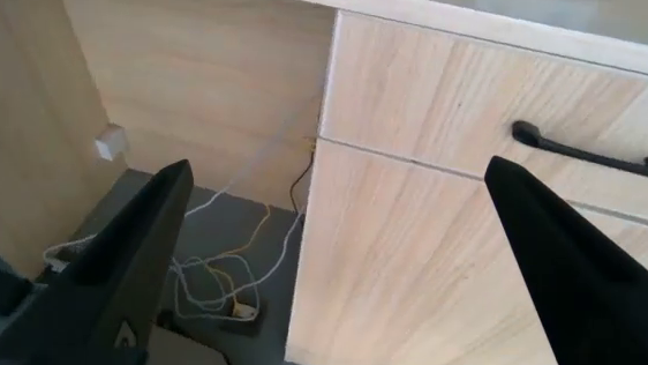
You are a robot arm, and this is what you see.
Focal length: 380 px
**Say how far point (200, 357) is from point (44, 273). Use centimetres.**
55.3 centimetres

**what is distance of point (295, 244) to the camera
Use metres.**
1.255 metres

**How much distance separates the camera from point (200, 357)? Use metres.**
1.020 metres

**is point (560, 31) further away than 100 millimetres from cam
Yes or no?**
Yes

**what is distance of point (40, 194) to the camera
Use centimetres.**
101.9 centimetres

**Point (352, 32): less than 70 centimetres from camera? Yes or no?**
Yes

